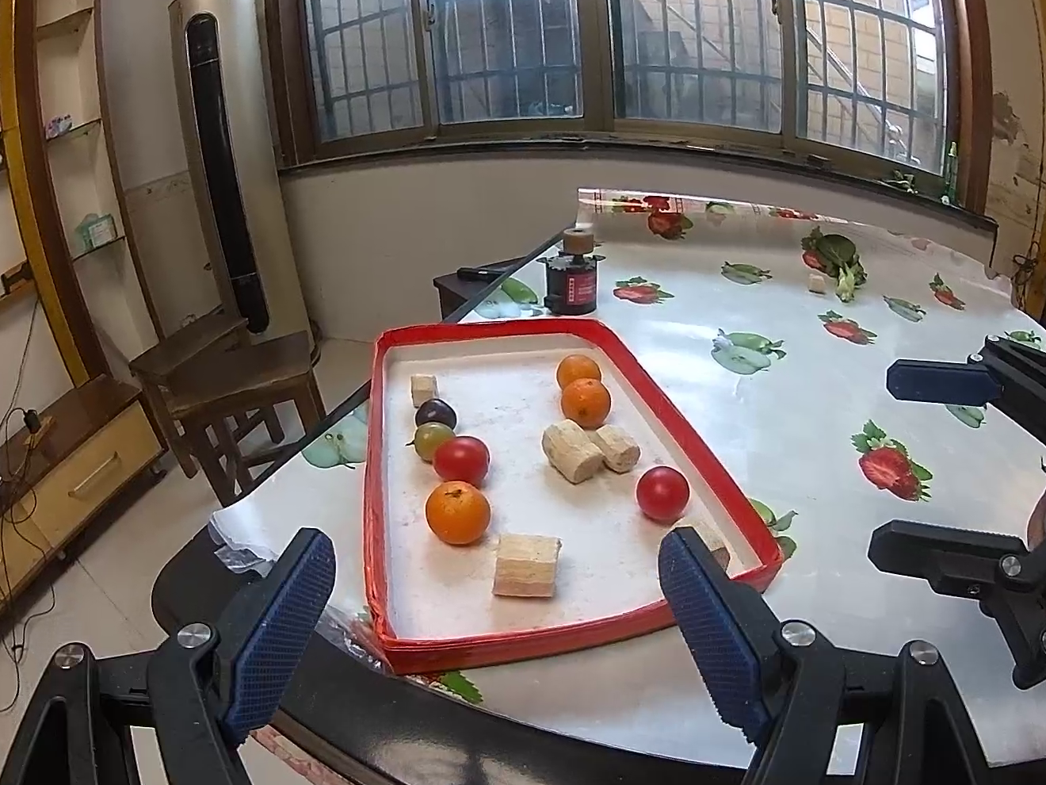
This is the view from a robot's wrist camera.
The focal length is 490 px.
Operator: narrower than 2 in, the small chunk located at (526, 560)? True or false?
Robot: True
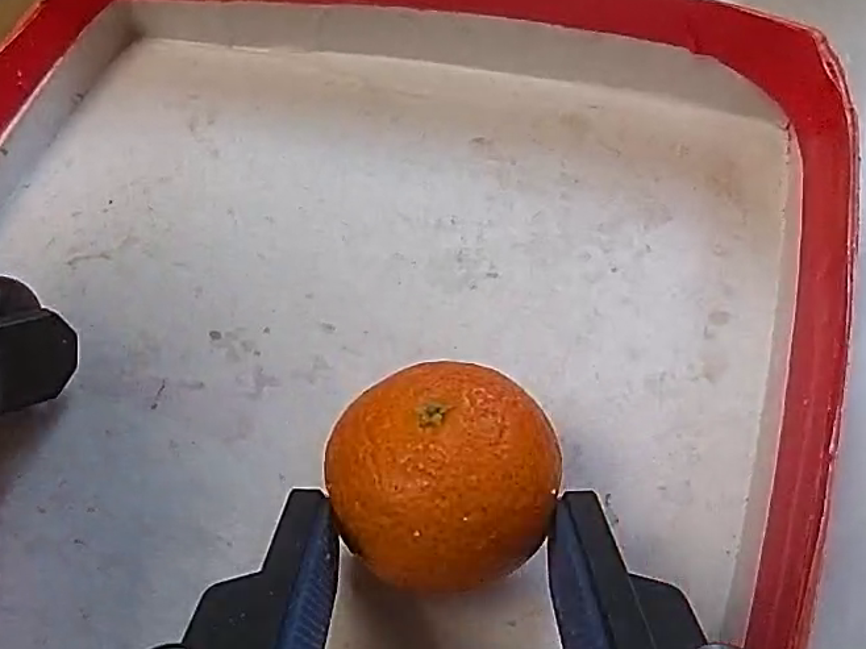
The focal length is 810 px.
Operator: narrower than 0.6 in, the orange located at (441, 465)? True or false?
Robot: False
